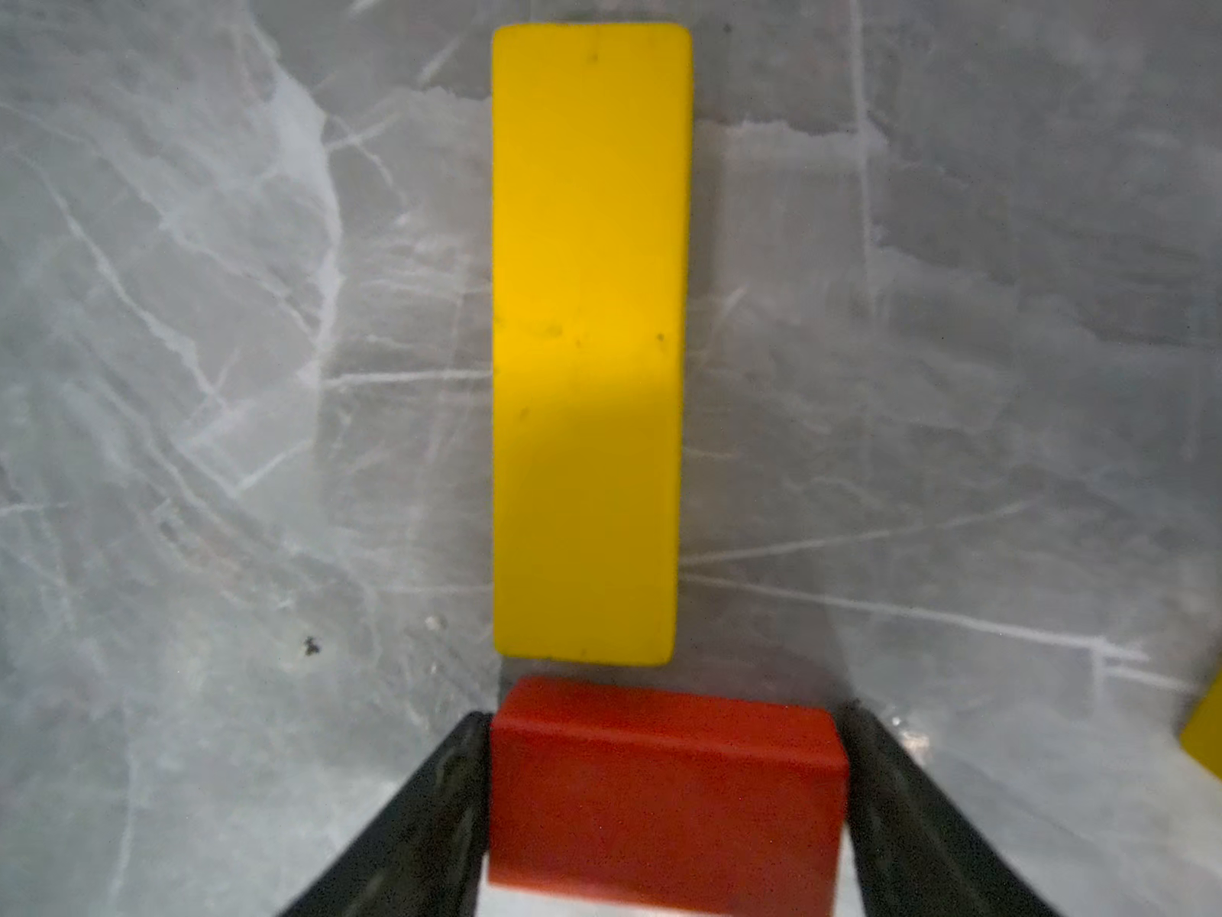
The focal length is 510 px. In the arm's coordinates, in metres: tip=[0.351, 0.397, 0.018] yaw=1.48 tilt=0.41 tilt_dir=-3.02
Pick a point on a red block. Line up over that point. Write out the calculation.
Red block: pixel (666, 794)
Where the gripper would land: (647, 744)
Offset right in the picture ≈ 0.004 m
Offset up in the picture ≈ -0.001 m
Picture right, in the arm's axes = (cos(yaw), sin(yaw)) = (cos(1.48), sin(1.48)) = (0.091, 0.996)
Picture up, in the arm's axes = (-sin(yaw), cos(yaw)) = (-0.996, 0.091)
Move = offset right × picture right + offset up × picture up = 0.004 × (0.091, 0.996) + (-0.001) × (-0.996, 0.091) = (0.001, 0.004) m
Goal = tip + move = (0.351, 0.397) + (0.001, 0.004) = (0.352, 0.401) m
Length of the move = √(0.001² + 0.004²) = 0.004 m
Lined up already (within 0.02 m)? 0.004 < 0.02, so yes
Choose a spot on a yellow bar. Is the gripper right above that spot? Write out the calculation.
Yellow bar: pixel (586, 342)
Where the gripper would land: (647, 744)
Offset right in the picture ≈ -0.009 m
Offset up in the picture ≈ 0.067 m
Picture right, in the arm's axes = (cos(yaw), sin(yaw)) = (cos(1.48), sin(1.48)) = (0.091, 0.996)
Picture up, in the arm's axes = (-sin(yaw), cos(yaw)) = (-0.996, 0.091)
Move = offset right × picture right + offset up × picture up = -0.009 × (0.091, 0.996) + 0.067 × (-0.996, 0.091) = (-0.068, -0.003) m
Goal = tip + move = (0.351, 0.397) + (-0.068, -0.003) = (0.283, 0.394) m
Length of the move = √((-0.068)² + (-0.003)²) = 0.068 m
Lined up (within 0.02 m)? 0.068 ≥ 0.02, so no
